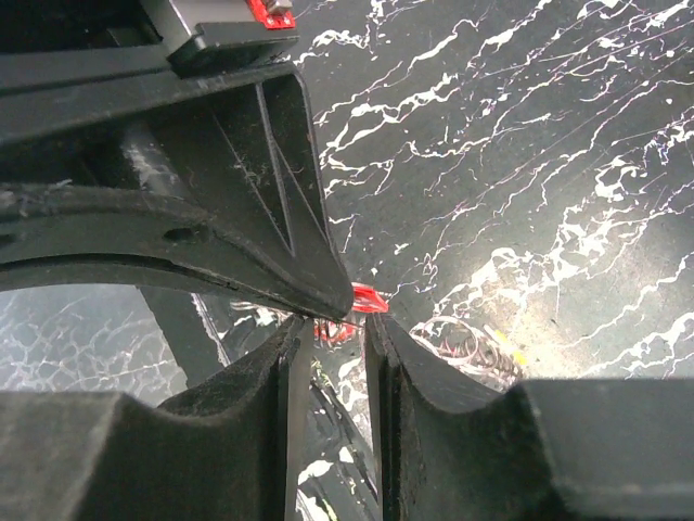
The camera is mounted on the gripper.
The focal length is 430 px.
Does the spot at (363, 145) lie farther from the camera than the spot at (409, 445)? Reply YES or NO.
YES
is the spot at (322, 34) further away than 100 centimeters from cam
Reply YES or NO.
NO
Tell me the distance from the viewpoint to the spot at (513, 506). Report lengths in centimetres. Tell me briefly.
That's 4.2 centimeters.
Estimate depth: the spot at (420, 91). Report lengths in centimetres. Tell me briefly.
Its depth is about 45.1 centimeters.
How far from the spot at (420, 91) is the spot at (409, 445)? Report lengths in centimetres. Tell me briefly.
About 43.5 centimeters.
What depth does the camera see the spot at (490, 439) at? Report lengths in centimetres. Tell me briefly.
The spot at (490, 439) sits about 4.5 centimeters away.
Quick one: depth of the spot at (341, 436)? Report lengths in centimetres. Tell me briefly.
It's roughly 40.8 centimeters from the lens.
